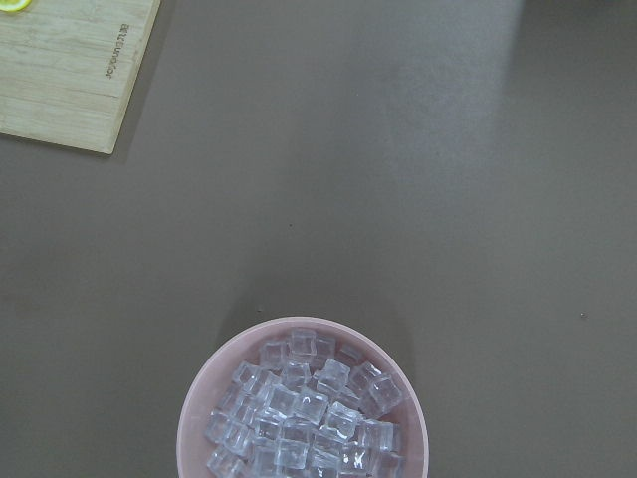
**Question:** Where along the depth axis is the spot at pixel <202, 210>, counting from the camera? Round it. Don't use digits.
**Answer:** Fifty-one centimetres

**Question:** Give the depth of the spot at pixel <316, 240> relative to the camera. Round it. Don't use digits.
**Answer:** Forty-nine centimetres

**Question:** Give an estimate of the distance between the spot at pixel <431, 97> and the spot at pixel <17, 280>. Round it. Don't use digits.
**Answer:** Fifty-one centimetres

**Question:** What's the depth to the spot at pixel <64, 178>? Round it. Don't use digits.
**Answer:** Fifty-four centimetres

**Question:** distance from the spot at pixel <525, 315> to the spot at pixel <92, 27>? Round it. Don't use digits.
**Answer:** Fifty-nine centimetres

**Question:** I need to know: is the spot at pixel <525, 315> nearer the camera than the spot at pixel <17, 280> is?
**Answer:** Yes

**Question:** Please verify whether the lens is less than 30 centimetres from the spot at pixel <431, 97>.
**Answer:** No

